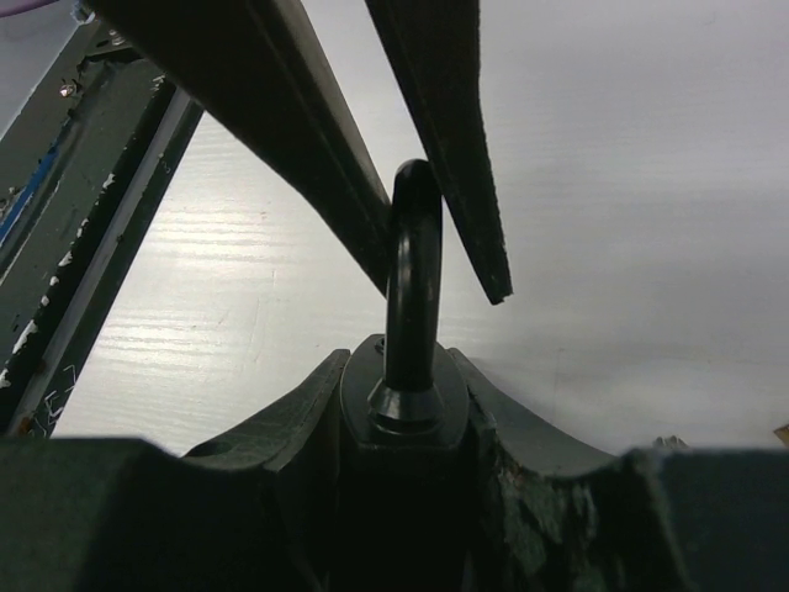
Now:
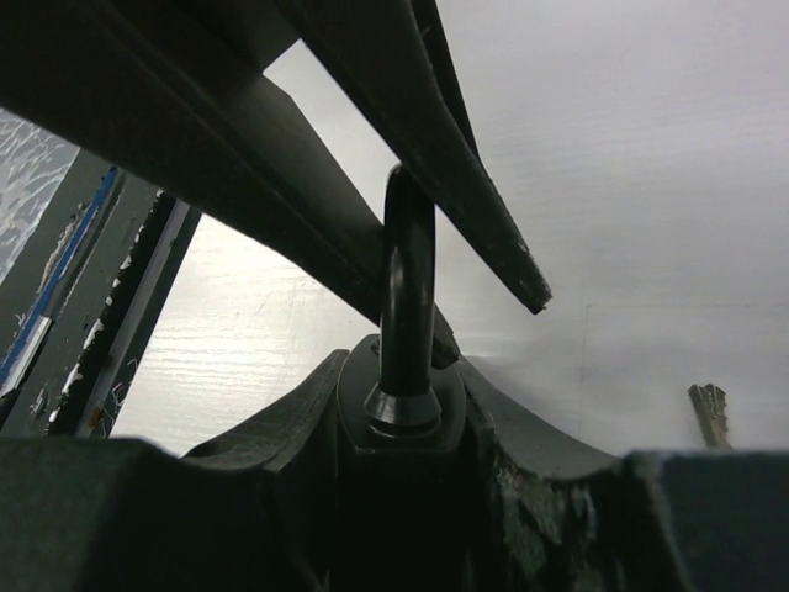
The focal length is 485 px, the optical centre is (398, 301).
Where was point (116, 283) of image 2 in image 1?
[53, 281]
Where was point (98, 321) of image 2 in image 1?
[31, 322]
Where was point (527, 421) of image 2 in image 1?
on the gripper
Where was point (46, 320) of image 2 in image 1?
out of view
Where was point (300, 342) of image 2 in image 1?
[264, 356]
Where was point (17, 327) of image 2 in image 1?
out of view
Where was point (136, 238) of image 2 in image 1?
[78, 233]
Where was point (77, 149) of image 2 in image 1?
[6, 126]
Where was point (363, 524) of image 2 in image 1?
moved
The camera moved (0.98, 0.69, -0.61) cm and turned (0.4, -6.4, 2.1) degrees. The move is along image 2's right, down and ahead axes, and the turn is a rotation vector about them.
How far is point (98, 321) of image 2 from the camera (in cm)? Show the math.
Same point in image 1: (31, 322)
Lens distortion: small
Without the rotation = (31, 322) rotated by (-0.4, 6.4, -2.1) degrees = (111, 335)
Parallax in y = 335 − 321 = 14 px
Pixels from centre = 335 − 301 = 34 px
Depth = (focal length × move down − pixels from centre × move ahead) / parallax = (485 × 0.69 − 34 × (-0.61)) / 14 = (334.65 − (-20.74)) / 14 = 355.39 / 14 = 25.4 cm
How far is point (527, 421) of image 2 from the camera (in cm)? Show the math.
Same point in image 1: it moves with the camera, so can't triangulate
Depth by eye ≈ 9.0 cm
